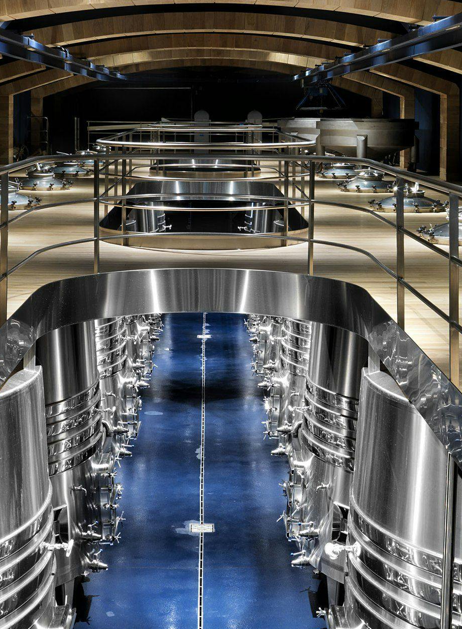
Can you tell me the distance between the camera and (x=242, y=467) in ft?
36.3

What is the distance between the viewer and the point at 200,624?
764cm

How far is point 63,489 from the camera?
670 centimetres

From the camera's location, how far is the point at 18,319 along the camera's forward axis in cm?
548

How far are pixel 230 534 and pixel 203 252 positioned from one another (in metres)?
2.59

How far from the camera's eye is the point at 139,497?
400 inches

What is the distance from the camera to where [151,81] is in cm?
2973

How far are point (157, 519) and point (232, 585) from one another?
1479 millimetres

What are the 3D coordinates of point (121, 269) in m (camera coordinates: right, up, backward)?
(-0.69, 0.28, -7.11)

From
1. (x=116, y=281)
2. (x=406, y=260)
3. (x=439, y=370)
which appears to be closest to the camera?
(x=439, y=370)

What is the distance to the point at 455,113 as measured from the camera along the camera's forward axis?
793 inches

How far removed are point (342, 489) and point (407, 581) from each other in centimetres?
221

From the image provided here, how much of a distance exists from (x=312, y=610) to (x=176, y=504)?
2411 millimetres

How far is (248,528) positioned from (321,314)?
3.12 metres

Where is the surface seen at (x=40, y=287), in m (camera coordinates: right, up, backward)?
(-1.05, 0.15, -6.21)

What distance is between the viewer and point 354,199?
1455 cm

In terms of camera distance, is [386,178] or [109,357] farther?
[386,178]

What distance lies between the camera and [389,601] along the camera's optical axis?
4.63 m

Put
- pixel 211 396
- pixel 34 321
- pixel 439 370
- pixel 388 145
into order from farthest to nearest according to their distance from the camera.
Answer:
pixel 388 145 → pixel 211 396 → pixel 34 321 → pixel 439 370

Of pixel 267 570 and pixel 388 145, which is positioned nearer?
pixel 267 570

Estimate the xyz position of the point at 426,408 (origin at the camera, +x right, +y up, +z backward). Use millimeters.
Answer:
(762, -367, -4372)

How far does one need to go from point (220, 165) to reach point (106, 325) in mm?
1604

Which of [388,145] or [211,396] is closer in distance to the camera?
[211,396]
